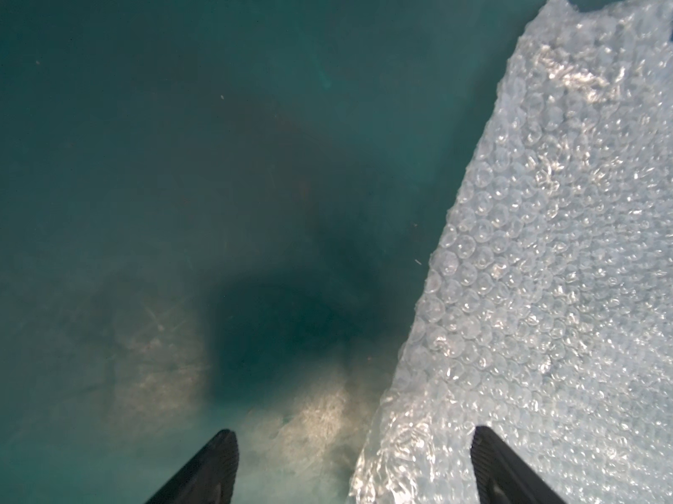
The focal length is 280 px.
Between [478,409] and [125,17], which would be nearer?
[125,17]

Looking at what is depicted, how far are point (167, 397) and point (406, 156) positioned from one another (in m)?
0.129

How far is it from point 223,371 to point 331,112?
0.339ft

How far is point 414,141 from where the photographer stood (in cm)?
11.6

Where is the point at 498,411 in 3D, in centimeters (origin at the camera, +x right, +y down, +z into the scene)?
(7.9, 7.3, 13.0)

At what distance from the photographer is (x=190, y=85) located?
4.08 inches

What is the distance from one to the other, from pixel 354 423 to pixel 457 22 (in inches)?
6.53

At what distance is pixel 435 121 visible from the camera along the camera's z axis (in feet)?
0.383

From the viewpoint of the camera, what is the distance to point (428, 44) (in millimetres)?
115

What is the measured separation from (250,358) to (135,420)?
4.5cm

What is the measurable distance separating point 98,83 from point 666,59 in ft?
0.775

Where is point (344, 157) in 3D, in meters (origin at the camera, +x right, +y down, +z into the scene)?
(0.004, -0.035, 0.113)

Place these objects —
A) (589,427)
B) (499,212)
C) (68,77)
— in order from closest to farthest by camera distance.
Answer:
(68,77) → (499,212) → (589,427)

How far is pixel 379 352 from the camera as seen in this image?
0.398ft

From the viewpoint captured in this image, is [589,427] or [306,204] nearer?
[306,204]

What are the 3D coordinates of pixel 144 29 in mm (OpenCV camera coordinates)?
(-63, -69, 100)

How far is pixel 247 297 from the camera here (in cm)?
11.1

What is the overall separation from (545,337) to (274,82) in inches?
6.38

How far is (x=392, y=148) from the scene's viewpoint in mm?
115

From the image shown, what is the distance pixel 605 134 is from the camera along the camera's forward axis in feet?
0.400

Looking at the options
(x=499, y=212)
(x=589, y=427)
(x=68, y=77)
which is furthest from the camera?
(x=589, y=427)

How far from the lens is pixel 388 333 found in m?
0.121

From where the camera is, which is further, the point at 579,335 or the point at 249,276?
the point at 579,335
